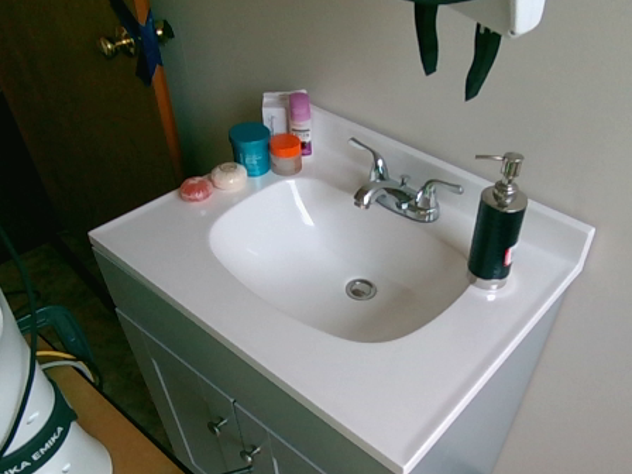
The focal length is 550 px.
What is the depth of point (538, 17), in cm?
53.1
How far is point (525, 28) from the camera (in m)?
0.531
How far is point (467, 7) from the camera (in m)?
0.564
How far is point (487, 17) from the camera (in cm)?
54.9
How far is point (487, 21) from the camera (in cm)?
55.4
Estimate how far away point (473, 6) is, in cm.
55.7
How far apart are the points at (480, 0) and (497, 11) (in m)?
0.024
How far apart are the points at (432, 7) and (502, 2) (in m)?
0.124
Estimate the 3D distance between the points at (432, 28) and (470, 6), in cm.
9.2
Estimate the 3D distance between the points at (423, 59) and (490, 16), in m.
0.137
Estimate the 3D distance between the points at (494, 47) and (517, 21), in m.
0.066
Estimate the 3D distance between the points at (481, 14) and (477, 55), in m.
0.047
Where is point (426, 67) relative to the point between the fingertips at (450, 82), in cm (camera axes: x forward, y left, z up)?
1.1, 2.8, 2.4
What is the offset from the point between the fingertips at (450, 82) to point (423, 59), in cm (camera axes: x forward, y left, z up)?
0.3, 3.2, 2.8
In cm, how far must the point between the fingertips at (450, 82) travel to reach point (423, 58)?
4.4
